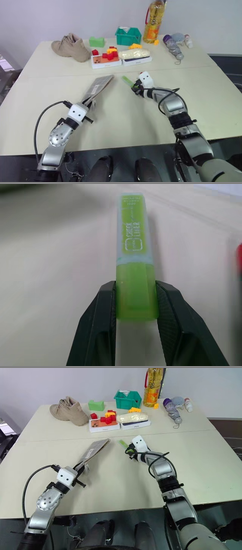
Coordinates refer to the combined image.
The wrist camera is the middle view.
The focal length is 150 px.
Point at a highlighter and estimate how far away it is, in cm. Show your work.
Location: (135, 256)
Endpoints: (116, 257), (152, 256)
Span in pixels = sqrt((152 - 116)^2 + (257 - 256)^2) = 36 px
Actual span ≈ 2.4 cm
Distance from the camera = focal length * actual span / span in pixels = 150 * 2.4 / 36 = 10.0 cm
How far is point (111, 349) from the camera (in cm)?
6.2
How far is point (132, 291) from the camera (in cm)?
8.4
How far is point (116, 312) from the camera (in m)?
0.081
